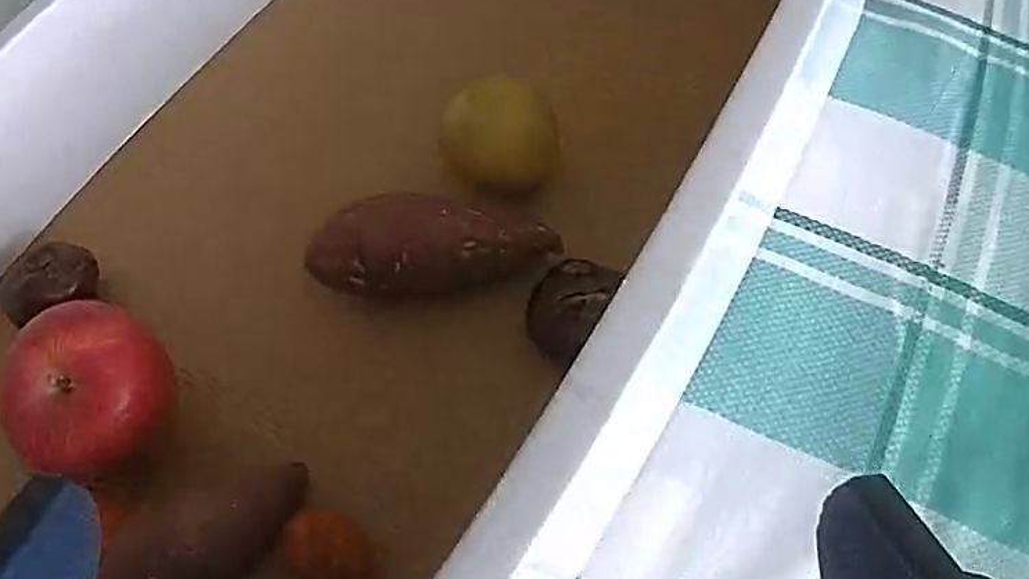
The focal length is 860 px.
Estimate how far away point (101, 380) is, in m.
0.279
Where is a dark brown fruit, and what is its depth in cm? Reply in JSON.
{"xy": [567, 305], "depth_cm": 29.9}
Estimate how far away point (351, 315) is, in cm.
33.6
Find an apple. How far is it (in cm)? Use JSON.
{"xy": [90, 385], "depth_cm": 27.7}
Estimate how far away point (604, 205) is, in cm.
34.9
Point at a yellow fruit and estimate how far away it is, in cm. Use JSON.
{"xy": [497, 129], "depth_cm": 33.1}
